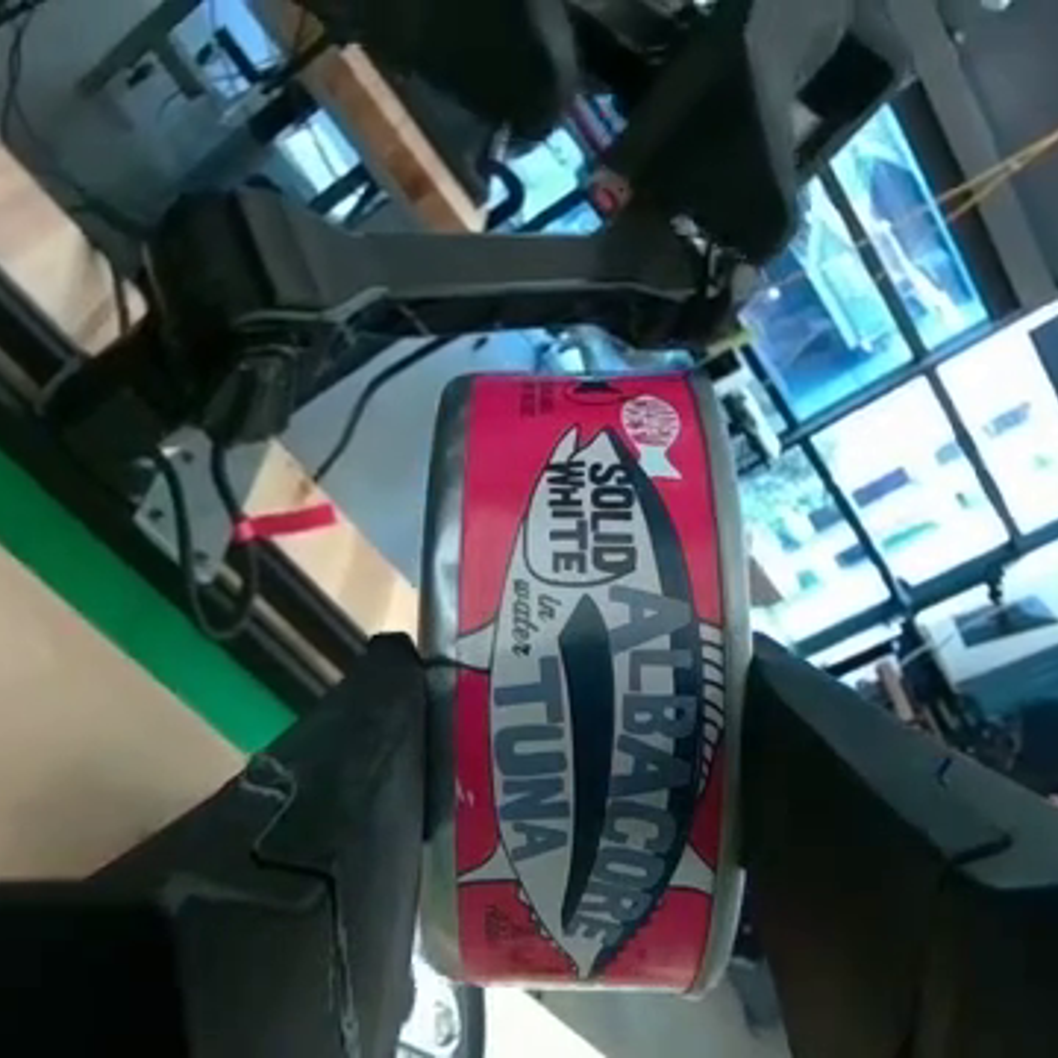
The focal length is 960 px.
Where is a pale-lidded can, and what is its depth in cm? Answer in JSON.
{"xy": [586, 559], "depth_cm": 10.1}
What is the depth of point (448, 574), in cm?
10.1
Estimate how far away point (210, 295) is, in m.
0.389
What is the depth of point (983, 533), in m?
4.423
